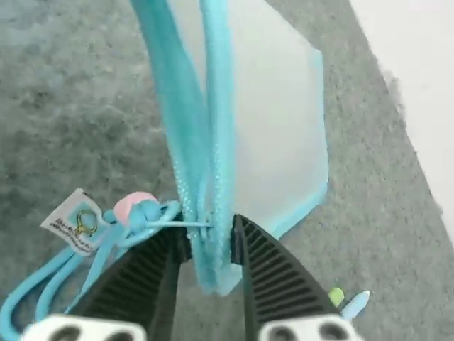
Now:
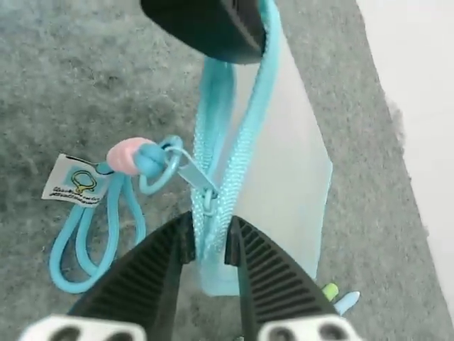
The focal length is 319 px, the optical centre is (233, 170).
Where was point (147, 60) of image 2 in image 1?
[84, 66]
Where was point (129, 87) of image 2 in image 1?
[63, 101]
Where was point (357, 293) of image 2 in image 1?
[367, 292]
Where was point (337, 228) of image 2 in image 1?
[336, 222]
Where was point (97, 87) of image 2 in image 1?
[24, 108]
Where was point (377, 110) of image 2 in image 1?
[370, 82]
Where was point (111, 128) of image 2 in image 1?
[47, 155]
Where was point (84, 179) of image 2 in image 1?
moved
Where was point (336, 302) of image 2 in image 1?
[344, 306]
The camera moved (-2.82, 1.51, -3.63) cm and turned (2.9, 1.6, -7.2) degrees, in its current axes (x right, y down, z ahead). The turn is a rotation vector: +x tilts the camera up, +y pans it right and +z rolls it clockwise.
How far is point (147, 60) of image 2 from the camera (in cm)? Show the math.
Match in image 1: (84, 66)
Lens distortion: small
Without the rotation = (84, 66) rotated by (-2.9, -1.6, 7.2) degrees = (89, 64)
Disparity in x = 89 - 147 = -58 px
Pixels from centre = 89 - 233 = -144 px
Depth = (focal length * move right - pixels from centre * move ahead) / disparity = (319 * (-2.82) - (-144) * (-3.63)) / (-58) = (-899.58 - 522.72) / (-58) = -1422.3 / (-58) = 24.5 cm
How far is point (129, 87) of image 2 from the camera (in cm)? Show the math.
Match in image 1: (63, 101)
Lens distortion: small
Without the rotation = (63, 101) rotated by (-2.9, -1.6, 7.2) degrees = (63, 95)
Disparity in x = 63 - 129 = -66 px
Pixels from centre = 63 - 233 = -170 px
Depth = (focal length * move right - pixels from centre * move ahead) / disparity = (319 * (-2.82) - (-170) * (-3.63)) / (-66) = (-899.58 - 617.1) / (-66) = -1516.68 / (-66) = 23.0 cm
